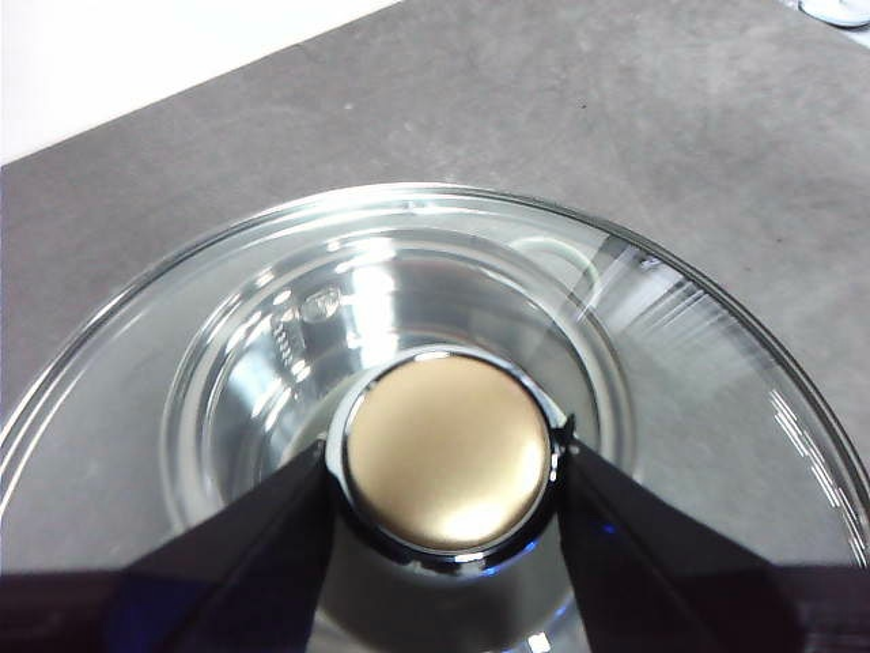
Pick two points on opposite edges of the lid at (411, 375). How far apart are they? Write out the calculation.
Physical span ~ 20.0 cm
Edge pixels: (40, 378), (801, 372)
Span in pixels = sqrt((801 - 40)**2 + (378 - 372)**2) = 761 px
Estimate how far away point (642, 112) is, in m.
0.683
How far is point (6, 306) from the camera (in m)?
0.511
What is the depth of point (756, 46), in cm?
76.4
